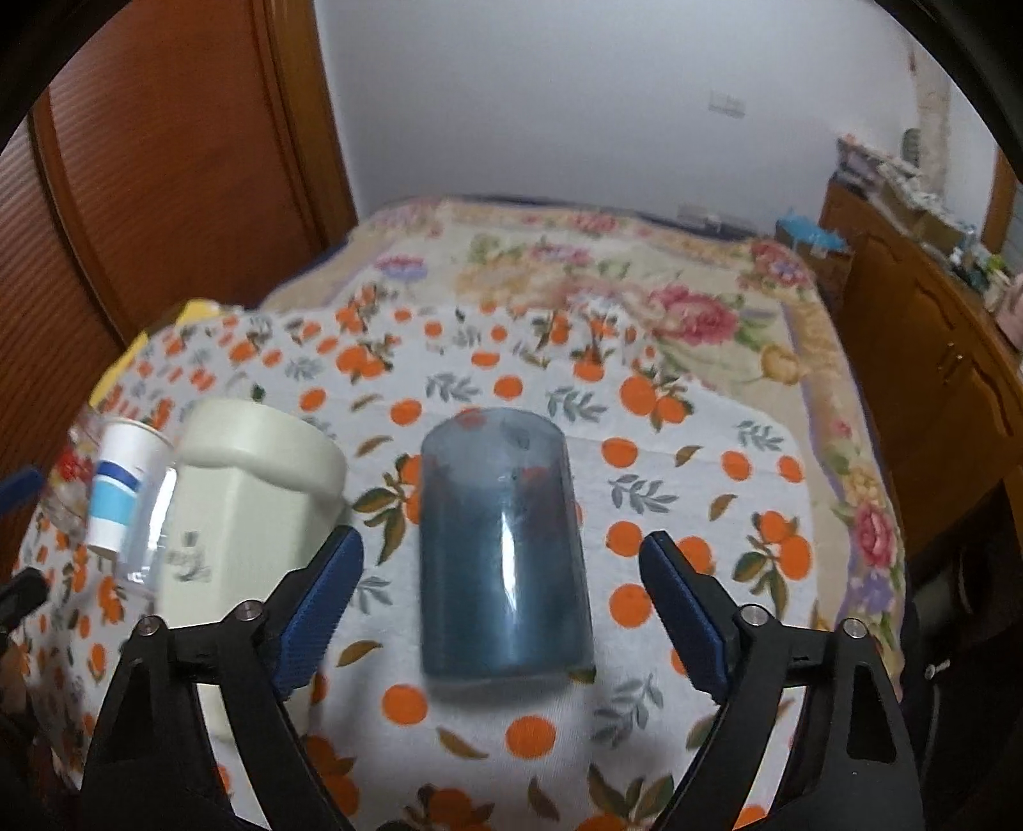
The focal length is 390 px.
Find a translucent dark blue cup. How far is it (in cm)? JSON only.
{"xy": [502, 573], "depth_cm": 11.8}
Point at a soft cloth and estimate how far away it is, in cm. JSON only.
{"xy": [662, 451], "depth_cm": 21.2}
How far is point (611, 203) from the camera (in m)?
1.686
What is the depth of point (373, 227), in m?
1.058
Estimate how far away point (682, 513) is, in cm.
18.8
